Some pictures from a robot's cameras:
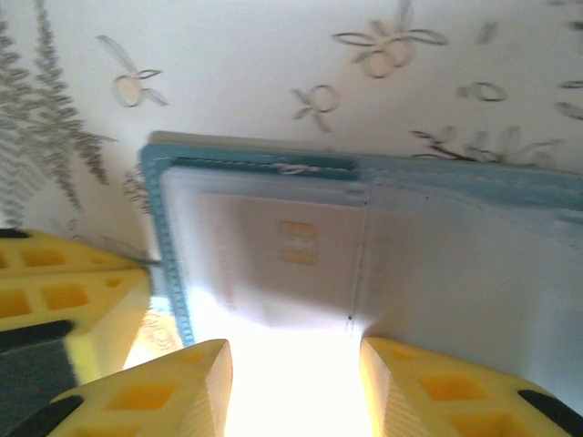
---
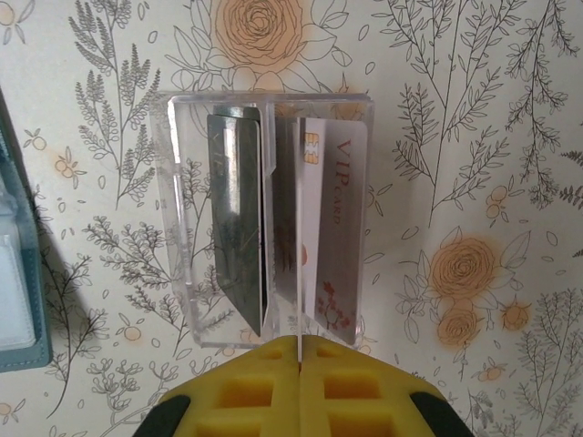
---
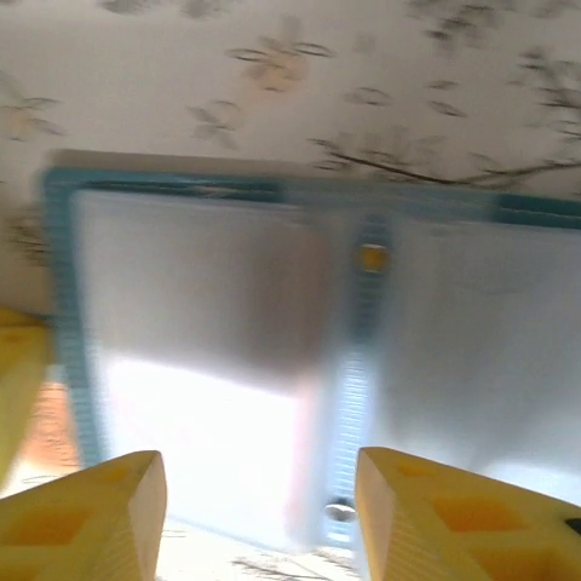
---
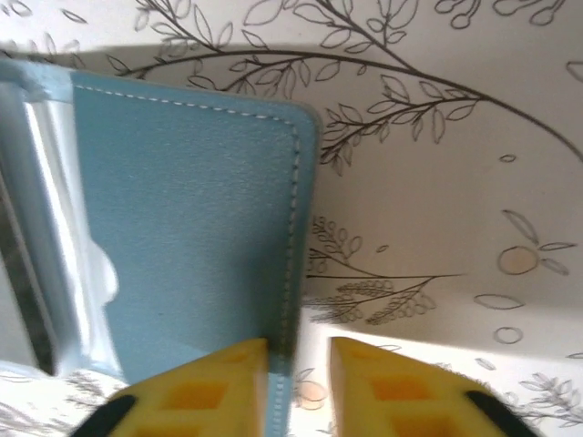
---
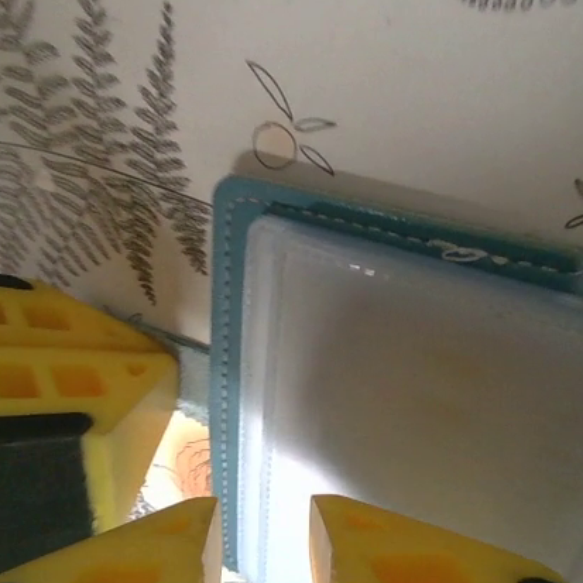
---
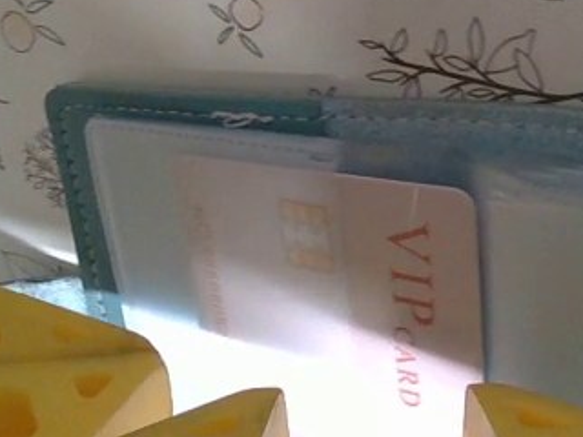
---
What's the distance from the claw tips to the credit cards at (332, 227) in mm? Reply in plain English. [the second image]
About 51 millimeters from the credit cards at (332, 227).
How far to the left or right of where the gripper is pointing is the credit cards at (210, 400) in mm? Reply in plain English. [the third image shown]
I'd say 13 millimeters left.
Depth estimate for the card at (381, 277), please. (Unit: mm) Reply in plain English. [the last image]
Somewhere near 107 millimeters.
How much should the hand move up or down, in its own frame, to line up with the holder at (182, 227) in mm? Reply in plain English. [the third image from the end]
About 31 millimeters up.
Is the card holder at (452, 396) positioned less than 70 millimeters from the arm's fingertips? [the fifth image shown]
Yes
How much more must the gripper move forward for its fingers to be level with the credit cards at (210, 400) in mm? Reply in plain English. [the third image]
29 millimeters ahead.
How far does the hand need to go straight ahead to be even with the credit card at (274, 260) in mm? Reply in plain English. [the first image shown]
8 millimeters from the fingertips.
